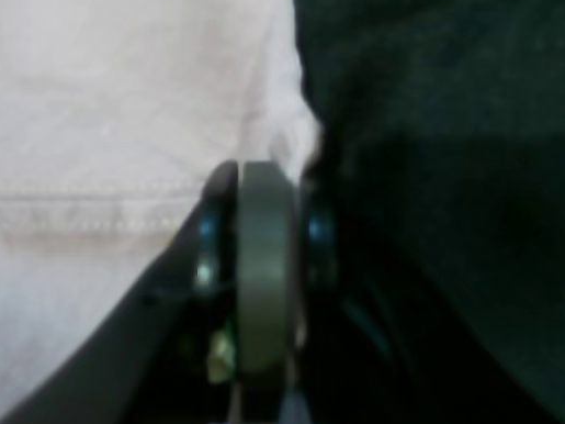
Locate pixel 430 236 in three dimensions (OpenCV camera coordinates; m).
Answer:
(0.030, 0.005, 0.121)

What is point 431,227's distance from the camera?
0.120 m

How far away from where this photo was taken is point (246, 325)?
9.0cm

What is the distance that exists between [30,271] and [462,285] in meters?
0.088

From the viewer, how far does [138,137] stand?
0.117 metres

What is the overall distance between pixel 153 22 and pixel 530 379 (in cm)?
10.4

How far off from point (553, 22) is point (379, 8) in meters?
0.032

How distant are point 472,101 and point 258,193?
47mm

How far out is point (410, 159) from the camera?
119 mm

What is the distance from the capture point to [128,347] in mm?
74

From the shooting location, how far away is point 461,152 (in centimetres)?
11.8

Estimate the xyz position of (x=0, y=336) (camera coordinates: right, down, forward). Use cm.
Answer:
(-6.0, 2.7, 12.7)

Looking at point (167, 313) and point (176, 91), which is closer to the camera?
point (167, 313)

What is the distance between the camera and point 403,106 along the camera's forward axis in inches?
4.65

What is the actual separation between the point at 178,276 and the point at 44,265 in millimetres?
48

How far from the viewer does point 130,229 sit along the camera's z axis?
0.117 m

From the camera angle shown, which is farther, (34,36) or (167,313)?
(34,36)

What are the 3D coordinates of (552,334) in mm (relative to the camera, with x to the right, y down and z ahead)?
(55, 25, 120)

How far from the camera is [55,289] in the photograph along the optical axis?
12.3 cm

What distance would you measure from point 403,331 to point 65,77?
0.083 m
